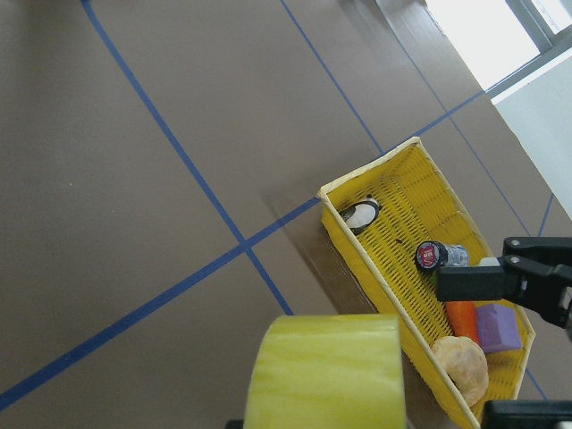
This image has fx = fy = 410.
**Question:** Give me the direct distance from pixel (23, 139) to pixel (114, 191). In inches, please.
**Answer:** 3.5 in

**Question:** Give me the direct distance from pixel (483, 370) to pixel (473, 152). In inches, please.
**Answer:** 25.2 in

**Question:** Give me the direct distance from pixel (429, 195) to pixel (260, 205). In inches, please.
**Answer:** 13.0 in

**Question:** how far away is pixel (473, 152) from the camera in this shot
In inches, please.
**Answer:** 41.2 in

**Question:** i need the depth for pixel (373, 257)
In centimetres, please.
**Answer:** 60.8 cm

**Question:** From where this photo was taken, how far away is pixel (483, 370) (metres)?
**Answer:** 0.567 m

